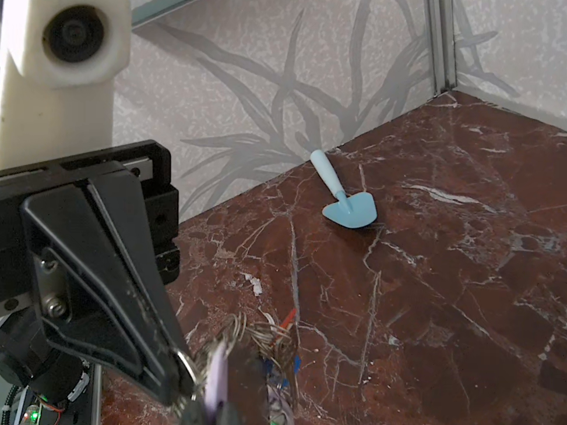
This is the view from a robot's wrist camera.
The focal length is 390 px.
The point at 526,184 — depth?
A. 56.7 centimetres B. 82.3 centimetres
A
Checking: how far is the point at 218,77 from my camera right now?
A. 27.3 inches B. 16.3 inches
A
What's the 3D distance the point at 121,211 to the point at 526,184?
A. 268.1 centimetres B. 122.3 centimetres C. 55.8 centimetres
C
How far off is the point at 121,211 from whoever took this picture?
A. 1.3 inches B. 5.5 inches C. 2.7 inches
B
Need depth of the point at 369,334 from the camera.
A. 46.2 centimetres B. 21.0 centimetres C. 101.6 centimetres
A
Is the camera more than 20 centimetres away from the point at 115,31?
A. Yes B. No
B
